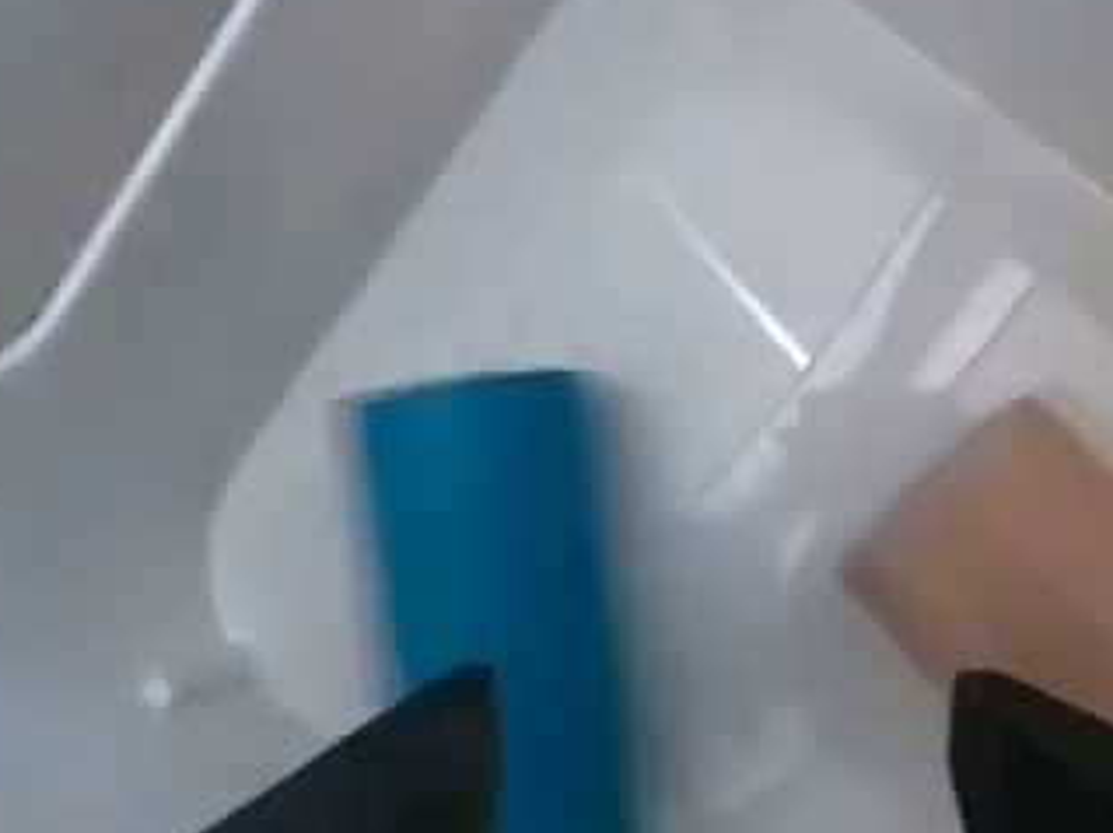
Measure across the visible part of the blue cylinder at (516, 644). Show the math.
True size ≈ 2.6 cm
Endpoints: (391, 663), (612, 630)
Size in the image = √((612 − 391)² + (663 − 630)²) = 223 px
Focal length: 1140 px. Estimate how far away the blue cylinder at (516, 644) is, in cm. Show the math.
Depth = focal length × true size / size in the image = 1140 × 2.6 / 223 = 13.3 cm
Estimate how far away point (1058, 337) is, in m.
0.14
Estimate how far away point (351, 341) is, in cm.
16.0
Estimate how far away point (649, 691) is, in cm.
15.6
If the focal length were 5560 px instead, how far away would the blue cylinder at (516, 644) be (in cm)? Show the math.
Depth = focal length × true size / size in the image = 5560 × 2.6 / 223 = 64.8 cm
